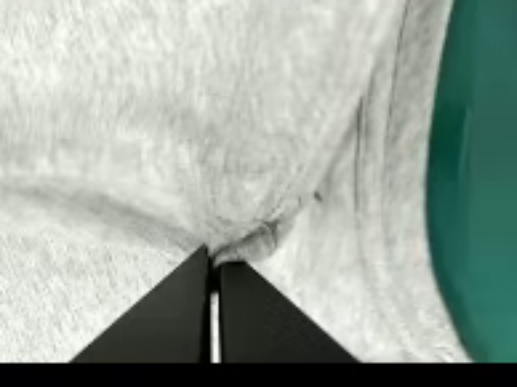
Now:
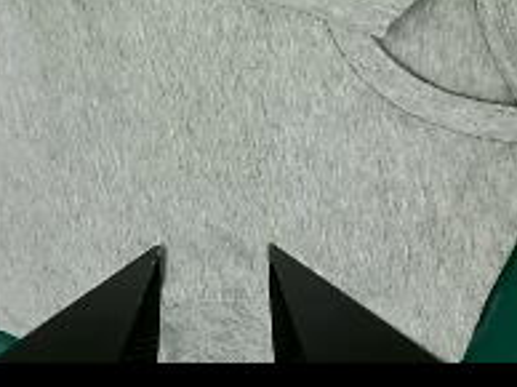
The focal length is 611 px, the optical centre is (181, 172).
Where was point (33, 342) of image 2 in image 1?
on the gripper
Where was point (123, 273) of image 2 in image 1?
on the gripper
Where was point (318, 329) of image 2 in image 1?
on the gripper
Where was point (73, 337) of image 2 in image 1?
on the gripper
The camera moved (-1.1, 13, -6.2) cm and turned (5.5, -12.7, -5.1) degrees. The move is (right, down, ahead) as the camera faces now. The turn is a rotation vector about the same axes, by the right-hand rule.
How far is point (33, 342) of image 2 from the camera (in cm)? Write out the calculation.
Match in image 1: it moves with the camera, so can't triangulate
Depth by eye ≈ 10.9 cm
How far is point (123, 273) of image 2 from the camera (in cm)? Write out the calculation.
Match in image 1: it moves with the camera, so can't triangulate
Depth by eye ≈ 14.6 cm
